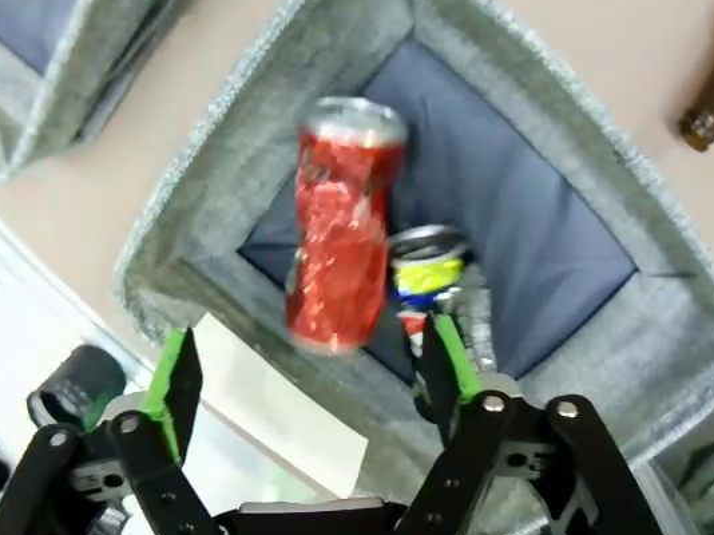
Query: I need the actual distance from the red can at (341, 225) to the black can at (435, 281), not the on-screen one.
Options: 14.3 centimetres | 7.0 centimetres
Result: 7.0 centimetres
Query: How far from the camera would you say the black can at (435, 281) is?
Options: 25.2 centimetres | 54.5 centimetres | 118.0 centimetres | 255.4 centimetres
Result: 25.2 centimetres
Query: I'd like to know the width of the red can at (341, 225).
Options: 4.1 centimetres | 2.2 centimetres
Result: 4.1 centimetres
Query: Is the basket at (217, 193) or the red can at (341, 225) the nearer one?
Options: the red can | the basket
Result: the red can
